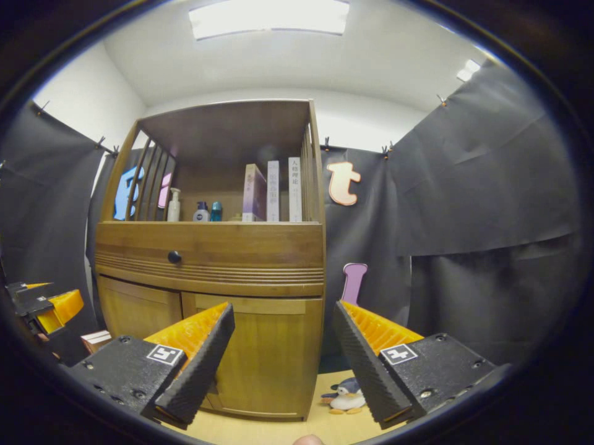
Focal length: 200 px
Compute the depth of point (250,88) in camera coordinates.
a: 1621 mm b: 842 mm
a: 1621 mm

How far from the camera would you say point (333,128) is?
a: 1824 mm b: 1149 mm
b: 1149 mm

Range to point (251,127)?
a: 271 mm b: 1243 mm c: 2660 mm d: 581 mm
d: 581 mm

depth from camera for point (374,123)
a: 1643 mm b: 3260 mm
a: 1643 mm

